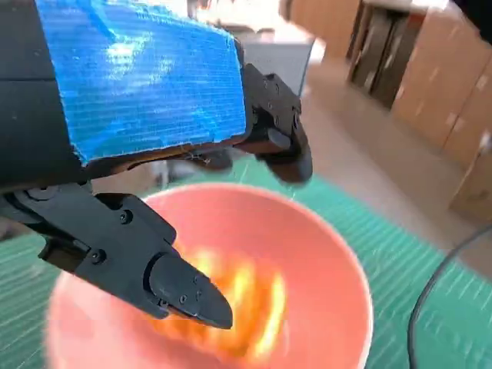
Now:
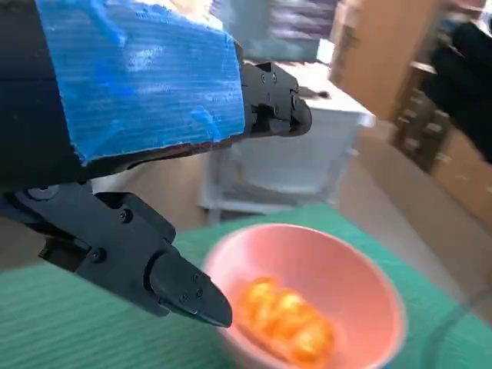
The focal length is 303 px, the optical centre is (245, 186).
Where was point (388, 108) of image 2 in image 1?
[342, 45]
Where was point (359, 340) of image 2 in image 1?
[313, 337]
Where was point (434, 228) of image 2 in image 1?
[396, 163]
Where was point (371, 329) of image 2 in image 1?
[329, 321]
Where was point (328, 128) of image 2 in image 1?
[275, 66]
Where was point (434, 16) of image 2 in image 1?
out of view
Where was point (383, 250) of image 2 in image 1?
[343, 197]
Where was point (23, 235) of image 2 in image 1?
out of view
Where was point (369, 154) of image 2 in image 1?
[327, 97]
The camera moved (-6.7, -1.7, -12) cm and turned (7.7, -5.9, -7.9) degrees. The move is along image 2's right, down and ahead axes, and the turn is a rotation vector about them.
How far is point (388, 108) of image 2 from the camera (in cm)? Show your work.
Same point in image 1: (342, 45)
Lens distortion: small
Without the rotation = (342, 45) rotated by (-7.7, 5.9, 7.9) degrees = (388, 103)
Shift in y = 103 − 108 = -5 px, too small to triangulate
Depth ≈ 367.2 cm
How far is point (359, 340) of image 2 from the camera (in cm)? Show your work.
Same point in image 1: (313, 337)
Lens distortion: small
Without the rotation = (313, 337) rotated by (-7.7, 5.9, 7.9) degrees = (327, 408)
Shift in y = 408 − 340 = 68 px
Pixels from centre = 408 − 186 = 222 px
Depth = (focal length × move down − pixels from centre × move ahead) ÷ shift = (303 × (-1.7) − 222 × (-12)) ÷ 68 = (-515.1 − (-2664)) ÷ 68 = 2148.9 ÷ 68 = 31.6 cm
